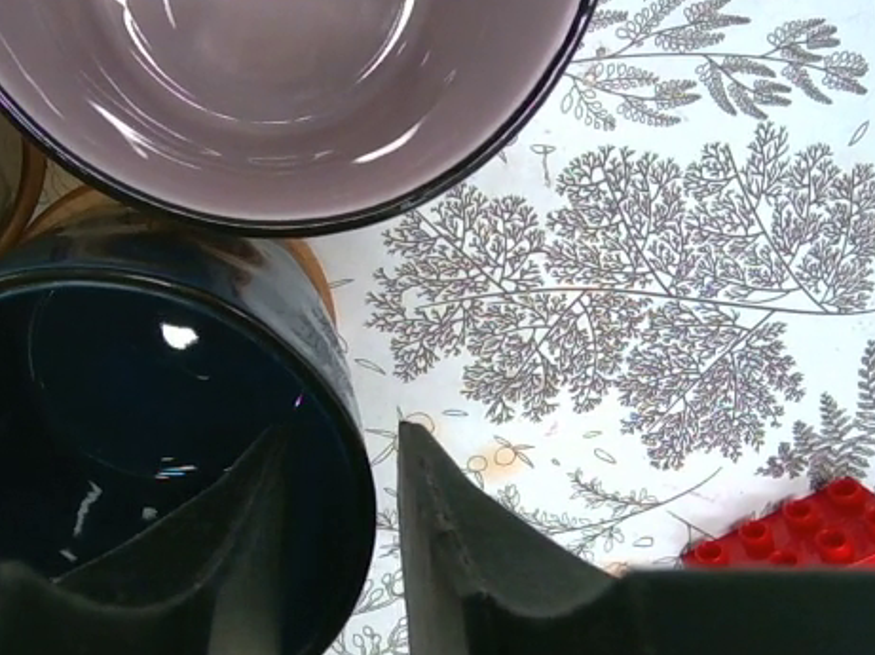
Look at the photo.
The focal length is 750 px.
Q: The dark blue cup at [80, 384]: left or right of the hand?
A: Left.
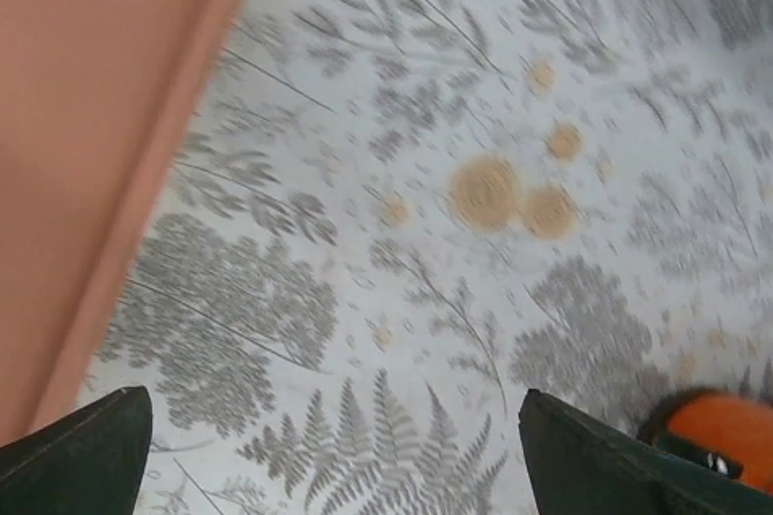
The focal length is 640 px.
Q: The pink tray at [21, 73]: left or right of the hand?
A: Left.
